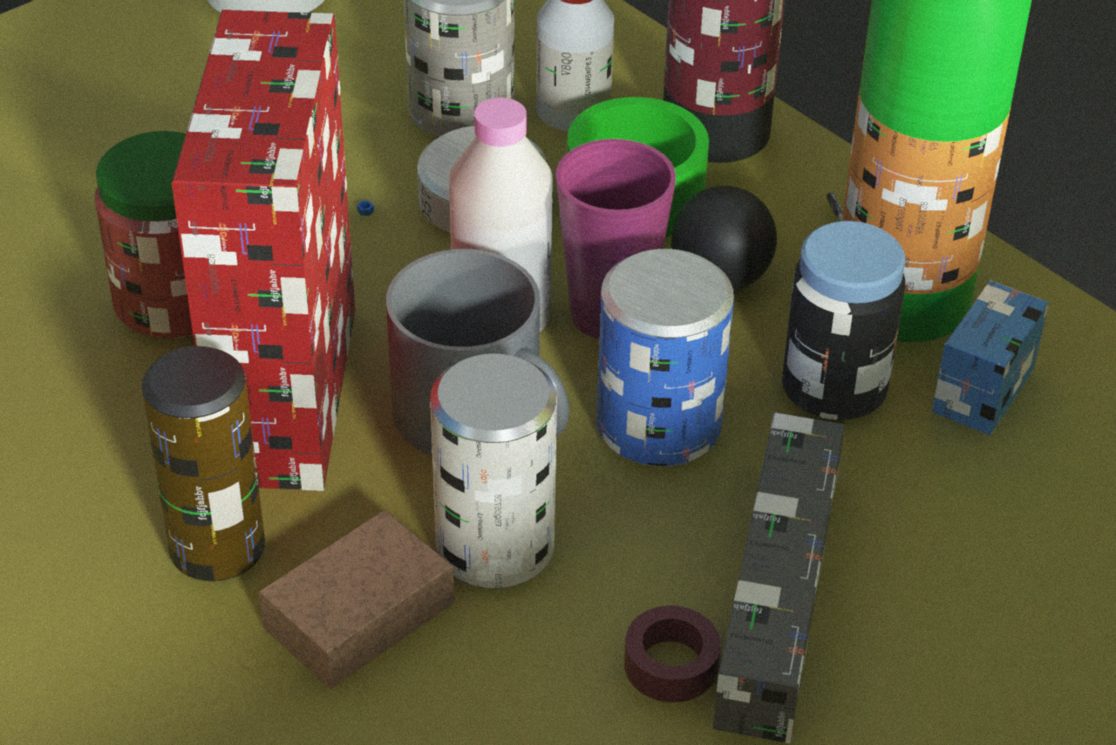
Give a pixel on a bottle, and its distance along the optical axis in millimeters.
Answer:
(504, 194), 1232 millimeters

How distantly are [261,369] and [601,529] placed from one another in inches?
8.33

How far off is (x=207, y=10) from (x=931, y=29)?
2.054 feet

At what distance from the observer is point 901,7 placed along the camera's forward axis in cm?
116.5

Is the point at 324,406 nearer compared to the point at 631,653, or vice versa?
the point at 631,653

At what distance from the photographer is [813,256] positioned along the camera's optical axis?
1.203m

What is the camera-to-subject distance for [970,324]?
1242mm

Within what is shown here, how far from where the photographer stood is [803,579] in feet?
3.633

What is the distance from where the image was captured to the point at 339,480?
1.221m

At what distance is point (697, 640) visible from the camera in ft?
3.685

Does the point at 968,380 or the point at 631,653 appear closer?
the point at 631,653

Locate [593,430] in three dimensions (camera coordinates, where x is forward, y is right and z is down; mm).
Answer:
(1253, 21, 34)

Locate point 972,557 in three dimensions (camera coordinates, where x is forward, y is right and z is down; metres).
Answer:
(1.184, 0.232, 0.104)

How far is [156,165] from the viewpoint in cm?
125.7

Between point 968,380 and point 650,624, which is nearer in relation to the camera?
point 650,624

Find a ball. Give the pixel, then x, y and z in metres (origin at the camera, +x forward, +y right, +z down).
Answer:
(727, 232), at (1.299, 0.104, -0.086)

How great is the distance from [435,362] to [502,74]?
0.319 m

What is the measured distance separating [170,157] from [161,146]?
0.013 m

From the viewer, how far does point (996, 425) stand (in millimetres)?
1259
